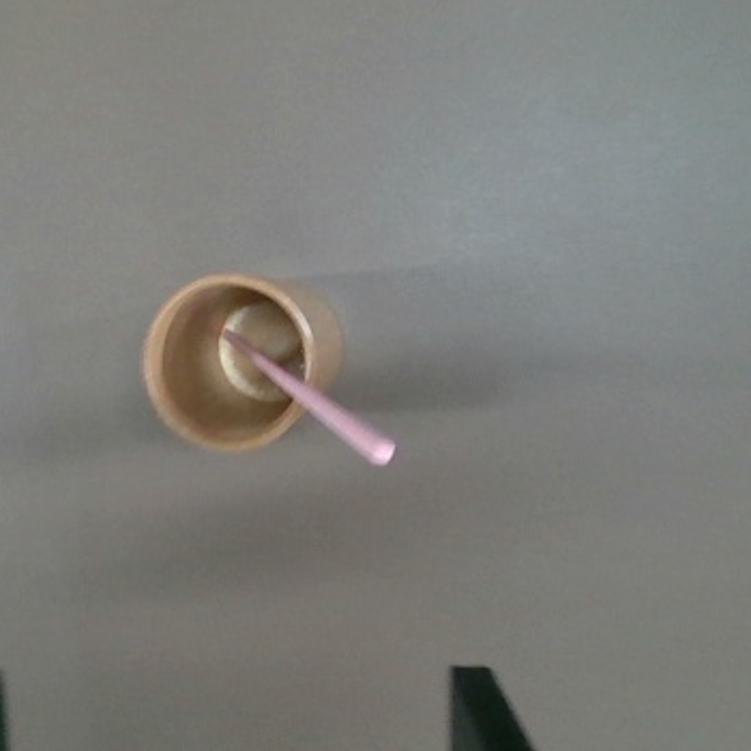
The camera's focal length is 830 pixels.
If someone behind the camera can't find the pale pink chopstick @ column 359, row 436, should I say check to the left or right of the orange-brown cup @ column 207, row 389?
Right.

Would denying that the orange-brown cup @ column 207, row 389 is to the left of the pale pink chopstick @ column 359, row 436 be a mistake?
Yes.

